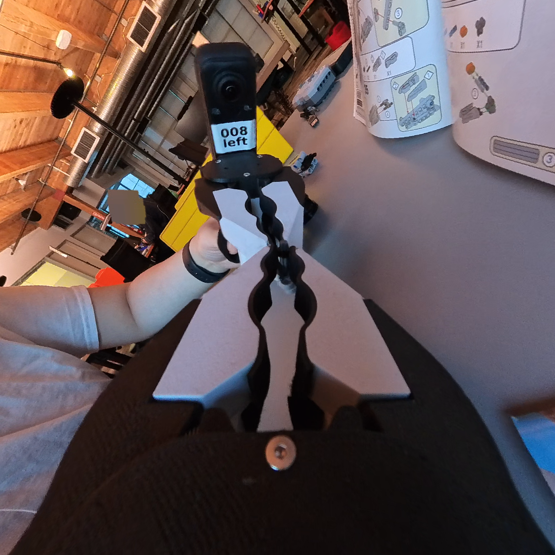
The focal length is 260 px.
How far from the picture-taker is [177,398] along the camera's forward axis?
6.5 centimetres

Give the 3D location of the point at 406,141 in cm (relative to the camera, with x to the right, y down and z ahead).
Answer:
(10.8, -11.4, 21.0)

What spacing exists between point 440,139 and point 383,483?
21.4 centimetres

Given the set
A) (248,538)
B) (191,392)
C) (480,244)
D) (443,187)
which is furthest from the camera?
(443,187)

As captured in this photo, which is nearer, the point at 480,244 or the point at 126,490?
the point at 126,490

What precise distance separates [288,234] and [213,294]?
0.08 m

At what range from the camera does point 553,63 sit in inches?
3.44

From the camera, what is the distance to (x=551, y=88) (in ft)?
0.30

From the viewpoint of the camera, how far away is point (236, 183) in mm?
218

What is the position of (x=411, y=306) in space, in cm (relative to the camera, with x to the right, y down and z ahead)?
(7.1, 1.5, 13.6)

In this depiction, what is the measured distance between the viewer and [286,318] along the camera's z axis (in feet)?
0.72

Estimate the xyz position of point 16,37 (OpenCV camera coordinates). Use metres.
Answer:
(-3.511, -3.256, 3.538)

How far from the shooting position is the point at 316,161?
337mm

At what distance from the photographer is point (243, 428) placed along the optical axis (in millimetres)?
181

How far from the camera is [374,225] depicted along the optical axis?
19.0cm

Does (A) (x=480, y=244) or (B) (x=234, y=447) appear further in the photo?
(A) (x=480, y=244)

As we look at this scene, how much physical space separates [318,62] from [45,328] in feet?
16.66

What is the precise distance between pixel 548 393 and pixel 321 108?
0.51 meters

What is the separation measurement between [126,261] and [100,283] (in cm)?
69.1

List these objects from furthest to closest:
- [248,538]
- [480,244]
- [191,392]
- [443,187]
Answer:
[443,187]
[480,244]
[191,392]
[248,538]

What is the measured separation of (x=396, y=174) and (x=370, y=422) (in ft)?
0.64

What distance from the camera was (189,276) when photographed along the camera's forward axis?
1.174 feet
